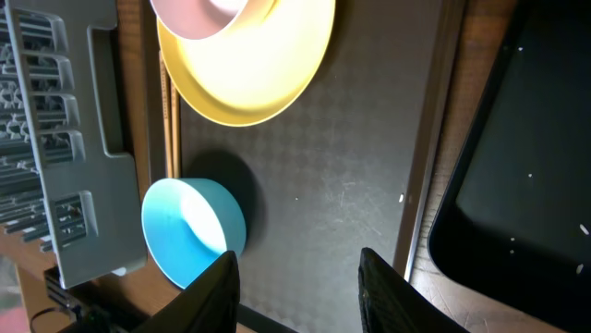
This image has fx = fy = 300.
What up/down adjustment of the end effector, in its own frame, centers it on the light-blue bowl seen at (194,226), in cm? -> 13.9 centimetres down
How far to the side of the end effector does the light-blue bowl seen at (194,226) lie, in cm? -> 11.7 centimetres to the left
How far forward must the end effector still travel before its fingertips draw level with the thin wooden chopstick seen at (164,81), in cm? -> 26.2 centimetres
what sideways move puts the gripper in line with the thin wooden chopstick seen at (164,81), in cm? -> 14.2 centimetres to the left
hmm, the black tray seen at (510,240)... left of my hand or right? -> right
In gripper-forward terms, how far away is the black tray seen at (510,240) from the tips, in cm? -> 9.0 centimetres
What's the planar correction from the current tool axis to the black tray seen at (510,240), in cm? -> 14.6 centimetres to the right, 5.9 centimetres down
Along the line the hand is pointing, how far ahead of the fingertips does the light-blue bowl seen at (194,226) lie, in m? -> 0.216 metres
